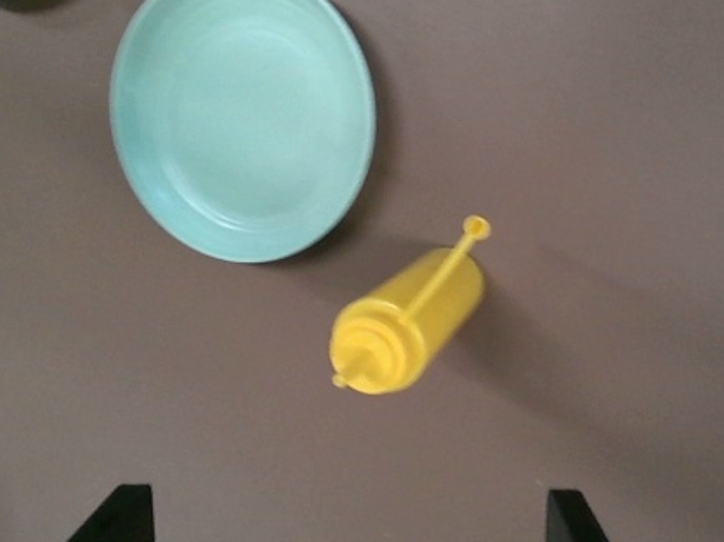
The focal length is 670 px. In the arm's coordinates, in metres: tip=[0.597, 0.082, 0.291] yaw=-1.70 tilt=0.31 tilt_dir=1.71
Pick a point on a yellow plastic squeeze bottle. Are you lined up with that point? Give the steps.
Yellow plastic squeeze bottle: at (389, 334)
Spot straight below the gripper: (511, 266)
Error right in the image ≈ -0.039 m
Error up in the image ≈ -0.006 m
Image right, in the arm's axes = (cos(yaw), sin(yaw)) = (cos(-1.70), sin(-1.70)) = (-0.129, -0.992)
Image up, in the arm's axes = (-sin(yaw), cos(yaw)) = (0.992, -0.129)
Move = error right × image right + error up × image up = -0.039 × (-0.129, -0.992) + (-0.006) × (0.992, -0.129) = (-0.001, 0.039) m
New position = tip + move = (0.597, 0.082) + (-0.001, 0.039) = (0.596, 0.121) m
Length of the move = √((-0.001)² + 0.039²) = 0.039 m
Lined up (within 0.02 m)? 0.039 ≥ 0.02, so no
